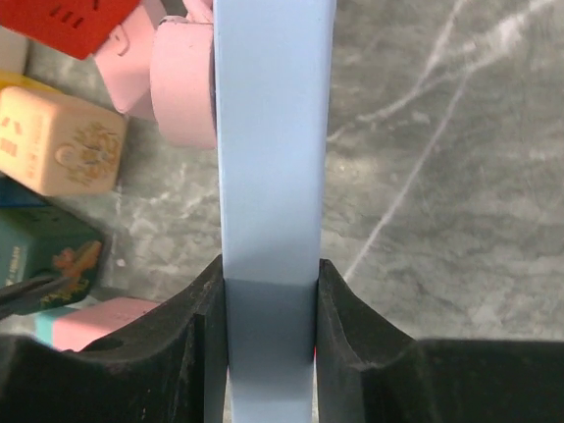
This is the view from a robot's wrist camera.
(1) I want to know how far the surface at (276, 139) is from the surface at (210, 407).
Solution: 63 millimetres
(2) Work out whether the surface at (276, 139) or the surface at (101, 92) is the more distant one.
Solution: the surface at (101, 92)
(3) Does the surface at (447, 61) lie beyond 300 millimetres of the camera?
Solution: nope
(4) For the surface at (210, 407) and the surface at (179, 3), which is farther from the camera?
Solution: the surface at (179, 3)
